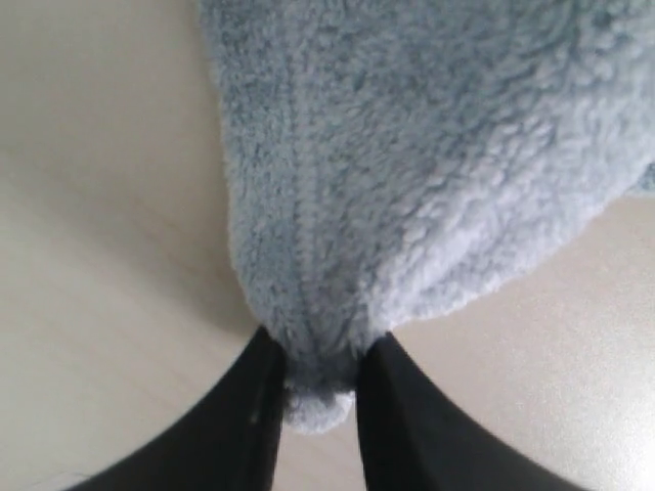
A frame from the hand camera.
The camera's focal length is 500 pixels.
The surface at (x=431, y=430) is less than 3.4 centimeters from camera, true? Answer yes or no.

no

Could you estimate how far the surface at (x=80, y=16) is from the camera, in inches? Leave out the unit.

4.1

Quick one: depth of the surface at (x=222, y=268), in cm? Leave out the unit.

12.7

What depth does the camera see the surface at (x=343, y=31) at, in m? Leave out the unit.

0.103

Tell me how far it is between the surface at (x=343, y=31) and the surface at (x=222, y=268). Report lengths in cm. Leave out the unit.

6.3

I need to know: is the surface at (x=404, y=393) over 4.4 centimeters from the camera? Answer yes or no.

yes

